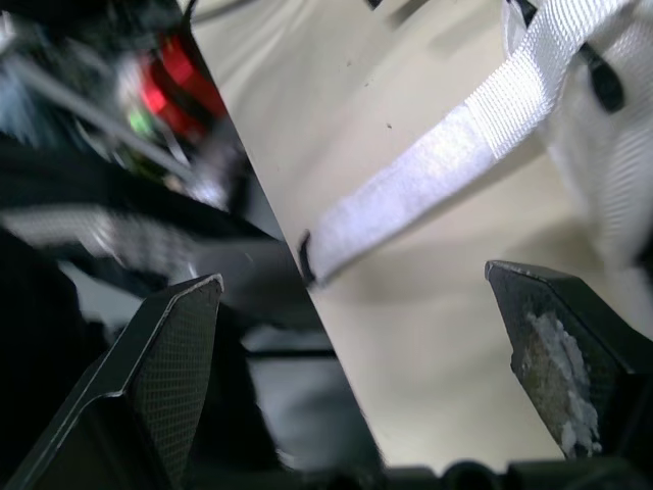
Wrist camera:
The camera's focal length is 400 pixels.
Operator: Which is nearer in depth, pixel 525,365 or pixel 252,88?
Robot: pixel 525,365
Operator: How far does the camera sit from pixel 570,381?
Robot: 7.0 centimeters
Operator: camera to pixel 368,374 distance pls
Robot: 16.2 centimeters
